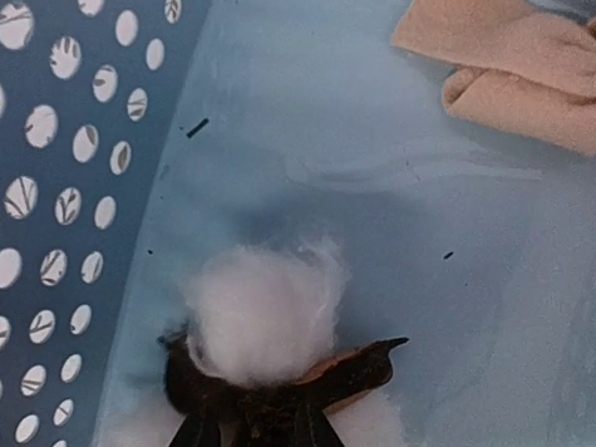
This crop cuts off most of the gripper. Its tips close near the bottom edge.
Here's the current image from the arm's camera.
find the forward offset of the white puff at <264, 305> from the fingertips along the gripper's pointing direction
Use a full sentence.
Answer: Depth-wise, along the approach, the white puff at <264, 305> lies in front of the fingers by 2.5 cm.
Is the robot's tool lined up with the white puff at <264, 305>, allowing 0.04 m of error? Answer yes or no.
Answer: Yes.
